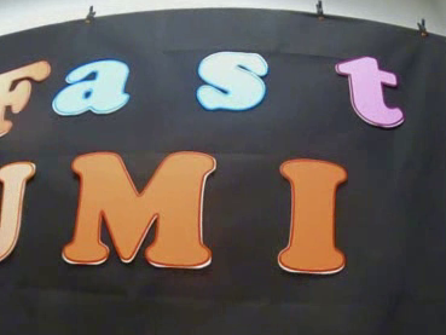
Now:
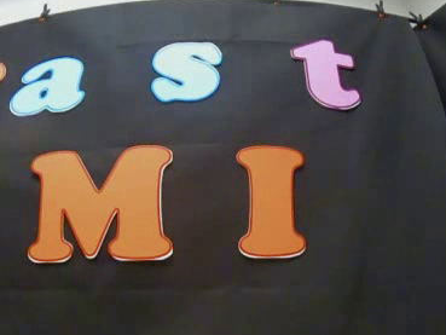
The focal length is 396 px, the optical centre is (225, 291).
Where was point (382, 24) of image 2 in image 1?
[424, 43]
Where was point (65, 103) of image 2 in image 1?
[109, 105]
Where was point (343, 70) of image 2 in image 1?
[387, 88]
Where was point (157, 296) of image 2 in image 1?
[192, 305]
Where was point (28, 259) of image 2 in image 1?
[62, 259]
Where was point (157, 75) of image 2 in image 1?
[203, 83]
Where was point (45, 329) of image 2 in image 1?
[74, 331]
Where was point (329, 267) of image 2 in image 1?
[367, 285]
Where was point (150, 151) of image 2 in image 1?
[193, 158]
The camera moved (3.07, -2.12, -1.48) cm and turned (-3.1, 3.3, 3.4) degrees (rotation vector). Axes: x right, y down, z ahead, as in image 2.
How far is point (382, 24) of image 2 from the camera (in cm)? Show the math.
Match in image 1: (424, 43)
Lens distortion: too large to triangulate
Estimated depth ~ 88.3 cm
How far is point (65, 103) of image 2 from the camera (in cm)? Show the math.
Match in image 1: (109, 105)
Lens distortion: too large to triangulate
Estimated depth ~ 86.8 cm
